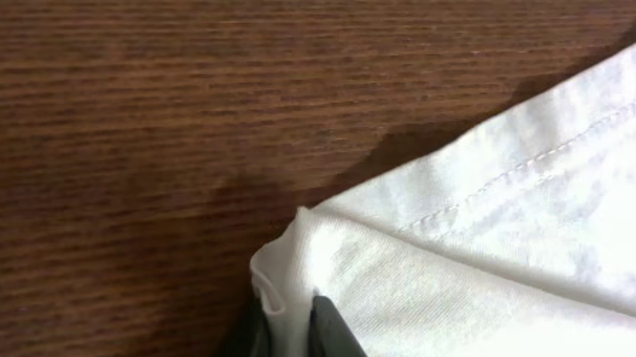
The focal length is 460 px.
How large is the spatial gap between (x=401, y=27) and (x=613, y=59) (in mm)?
65

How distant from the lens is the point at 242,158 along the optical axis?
4.09 inches

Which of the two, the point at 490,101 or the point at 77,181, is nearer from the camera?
the point at 77,181

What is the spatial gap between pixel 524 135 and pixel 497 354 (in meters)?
0.055

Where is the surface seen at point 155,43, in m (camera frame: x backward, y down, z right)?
(-0.099, -0.030, -0.036)

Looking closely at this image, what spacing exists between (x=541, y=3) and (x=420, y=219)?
0.071m

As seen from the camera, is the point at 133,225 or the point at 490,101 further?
the point at 490,101

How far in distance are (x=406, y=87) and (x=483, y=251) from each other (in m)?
0.045

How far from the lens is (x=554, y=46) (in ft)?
0.424

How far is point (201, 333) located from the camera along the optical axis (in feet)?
0.326

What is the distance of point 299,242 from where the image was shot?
101 millimetres

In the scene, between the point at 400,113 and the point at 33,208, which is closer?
the point at 33,208

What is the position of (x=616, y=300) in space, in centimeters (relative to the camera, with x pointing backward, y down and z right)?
(-12.9, 3.3, 8.0)

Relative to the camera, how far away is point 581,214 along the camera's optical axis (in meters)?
0.127

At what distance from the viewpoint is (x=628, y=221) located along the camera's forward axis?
0.131m

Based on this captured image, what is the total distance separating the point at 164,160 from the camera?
0.324 feet

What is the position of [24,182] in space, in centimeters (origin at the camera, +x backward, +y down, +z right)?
(-9.1, 0.1, -6.0)

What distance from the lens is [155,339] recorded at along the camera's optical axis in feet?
0.318

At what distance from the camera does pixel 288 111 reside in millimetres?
107

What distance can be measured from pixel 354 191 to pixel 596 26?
0.089 metres

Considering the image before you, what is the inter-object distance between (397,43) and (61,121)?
0.262ft
